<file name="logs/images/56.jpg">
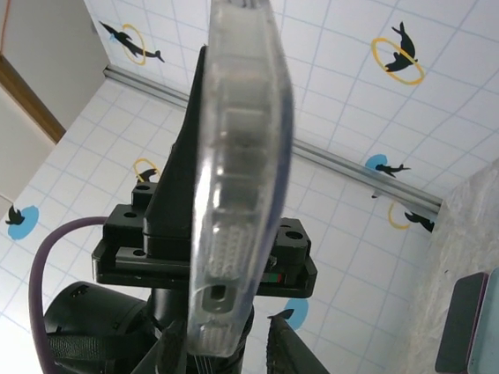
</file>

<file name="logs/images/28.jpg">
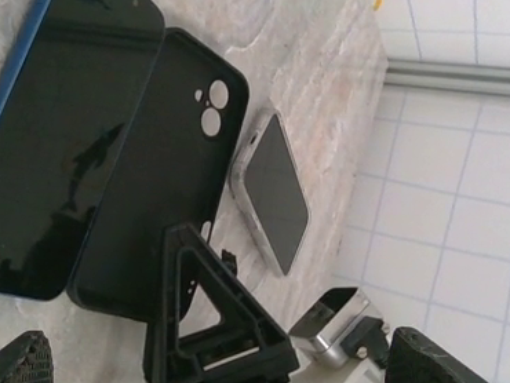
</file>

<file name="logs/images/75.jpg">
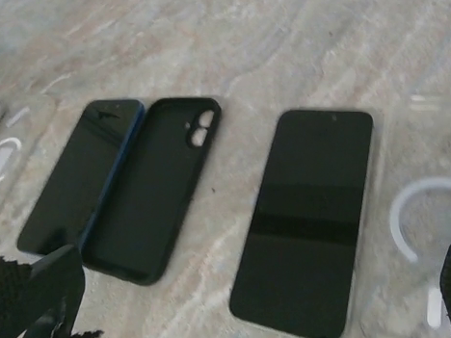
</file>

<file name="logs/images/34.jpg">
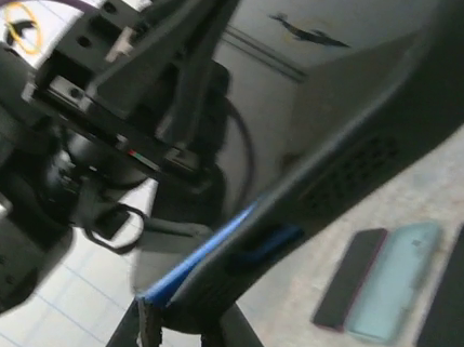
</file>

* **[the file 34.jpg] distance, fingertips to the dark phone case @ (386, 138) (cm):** 6.6
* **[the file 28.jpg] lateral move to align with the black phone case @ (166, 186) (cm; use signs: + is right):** -2.8
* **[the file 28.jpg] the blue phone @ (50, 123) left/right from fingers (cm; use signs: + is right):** -6.8
